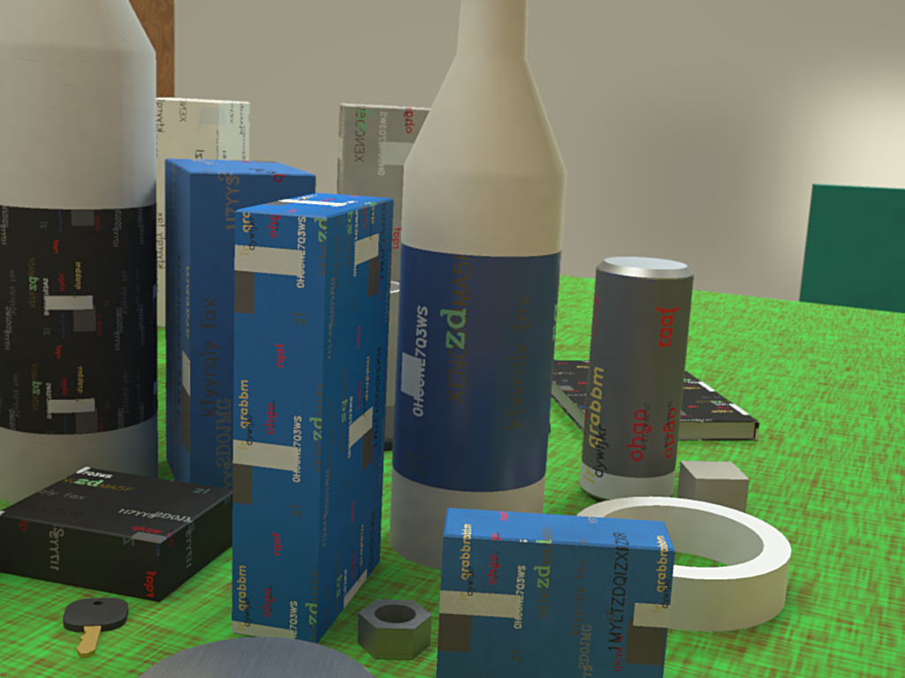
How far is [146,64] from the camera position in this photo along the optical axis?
570mm

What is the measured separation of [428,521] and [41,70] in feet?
0.924

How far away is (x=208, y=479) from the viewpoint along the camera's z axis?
0.583m

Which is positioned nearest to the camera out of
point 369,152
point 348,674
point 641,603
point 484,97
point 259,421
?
point 348,674

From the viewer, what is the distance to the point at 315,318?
42.5 cm

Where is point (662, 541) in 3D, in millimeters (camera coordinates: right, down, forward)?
(75, 73, 405)

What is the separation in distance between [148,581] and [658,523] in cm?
21.8

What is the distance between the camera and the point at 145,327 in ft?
1.953

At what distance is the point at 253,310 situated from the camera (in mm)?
430

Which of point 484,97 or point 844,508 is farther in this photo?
point 844,508

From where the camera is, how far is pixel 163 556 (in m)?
0.483

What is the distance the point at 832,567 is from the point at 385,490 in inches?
9.43

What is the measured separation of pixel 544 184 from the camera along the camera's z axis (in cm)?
50.3

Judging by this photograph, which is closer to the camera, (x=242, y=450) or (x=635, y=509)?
(x=242, y=450)

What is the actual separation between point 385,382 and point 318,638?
0.395 feet

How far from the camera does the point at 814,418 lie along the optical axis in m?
0.831

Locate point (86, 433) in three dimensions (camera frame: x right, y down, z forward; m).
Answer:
(-0.187, 0.049, 0.579)
